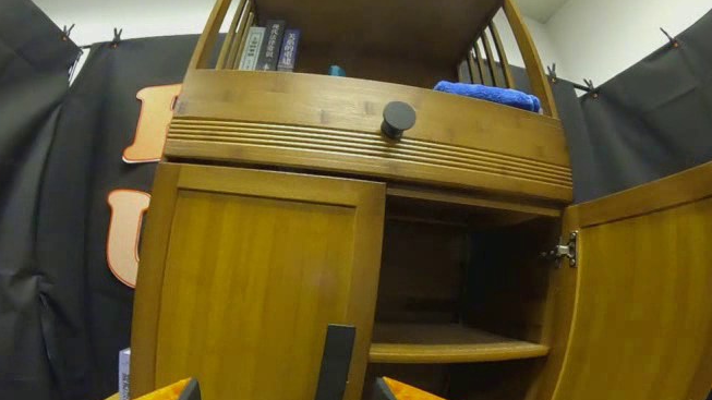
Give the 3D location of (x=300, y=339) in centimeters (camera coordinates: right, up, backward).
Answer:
(-5.9, -18.4, -37.1)

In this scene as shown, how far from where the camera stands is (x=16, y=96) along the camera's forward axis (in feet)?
2.169

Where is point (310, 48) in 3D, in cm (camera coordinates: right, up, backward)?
(-11.2, 48.7, -89.6)

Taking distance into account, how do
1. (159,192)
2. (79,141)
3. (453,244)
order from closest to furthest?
(159,192)
(453,244)
(79,141)

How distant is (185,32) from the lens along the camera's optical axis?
1227 millimetres

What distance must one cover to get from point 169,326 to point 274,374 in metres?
0.145

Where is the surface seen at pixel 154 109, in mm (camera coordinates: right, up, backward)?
(-698, 377, -1048)

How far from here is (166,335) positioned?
35.0cm

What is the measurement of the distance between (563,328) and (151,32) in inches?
69.08

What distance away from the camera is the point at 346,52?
3.005 ft

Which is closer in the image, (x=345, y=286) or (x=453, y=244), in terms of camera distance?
(x=345, y=286)

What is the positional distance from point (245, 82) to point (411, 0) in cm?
56.6

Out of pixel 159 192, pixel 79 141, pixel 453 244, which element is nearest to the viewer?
pixel 159 192

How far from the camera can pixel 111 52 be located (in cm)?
103.5

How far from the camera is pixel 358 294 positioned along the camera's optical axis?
38.6cm

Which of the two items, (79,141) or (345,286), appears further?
(79,141)

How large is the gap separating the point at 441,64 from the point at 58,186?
1330 millimetres

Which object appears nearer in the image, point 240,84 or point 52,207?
point 240,84

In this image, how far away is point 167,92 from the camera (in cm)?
107.0

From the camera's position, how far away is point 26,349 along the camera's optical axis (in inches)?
24.46

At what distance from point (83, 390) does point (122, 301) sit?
44.4 cm

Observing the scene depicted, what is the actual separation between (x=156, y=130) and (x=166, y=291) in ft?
2.973

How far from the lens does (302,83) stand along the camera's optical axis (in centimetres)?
44.9
